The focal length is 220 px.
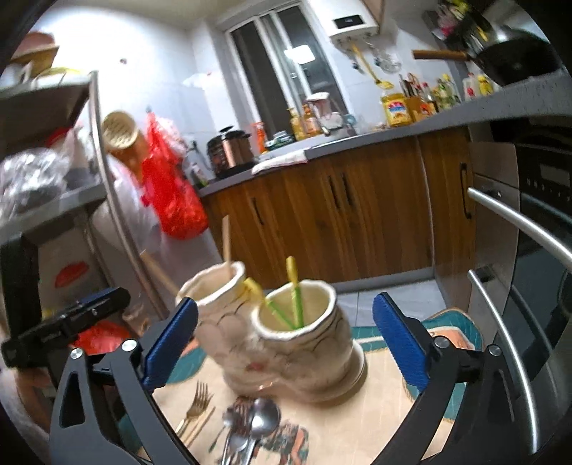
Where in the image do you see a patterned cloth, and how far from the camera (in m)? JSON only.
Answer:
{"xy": [386, 404], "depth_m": 0.158}

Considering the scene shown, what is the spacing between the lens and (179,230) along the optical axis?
0.956m

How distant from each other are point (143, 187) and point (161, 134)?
0.360 metres

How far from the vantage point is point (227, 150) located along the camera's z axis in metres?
1.158

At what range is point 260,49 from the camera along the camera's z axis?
1.352 meters

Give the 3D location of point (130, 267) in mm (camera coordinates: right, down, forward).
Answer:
(-639, 123, 736)

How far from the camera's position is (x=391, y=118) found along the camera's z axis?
104.6 cm

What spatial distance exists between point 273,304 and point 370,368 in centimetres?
14.0

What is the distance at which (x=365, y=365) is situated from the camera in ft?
0.714

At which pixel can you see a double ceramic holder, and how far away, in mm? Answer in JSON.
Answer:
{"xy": [286, 343], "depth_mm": 164}

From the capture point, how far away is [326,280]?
117.2 cm

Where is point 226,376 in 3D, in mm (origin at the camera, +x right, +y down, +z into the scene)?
(-79, 184, 242)

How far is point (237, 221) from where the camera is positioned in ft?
3.923

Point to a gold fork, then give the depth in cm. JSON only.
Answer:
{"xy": [197, 404], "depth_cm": 21.7}

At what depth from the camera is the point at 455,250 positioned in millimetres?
593

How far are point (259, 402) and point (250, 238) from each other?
1.040m

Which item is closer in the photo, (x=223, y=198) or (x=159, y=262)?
(x=159, y=262)

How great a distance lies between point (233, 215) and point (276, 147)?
675mm

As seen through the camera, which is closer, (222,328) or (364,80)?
(222,328)

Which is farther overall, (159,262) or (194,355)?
(159,262)
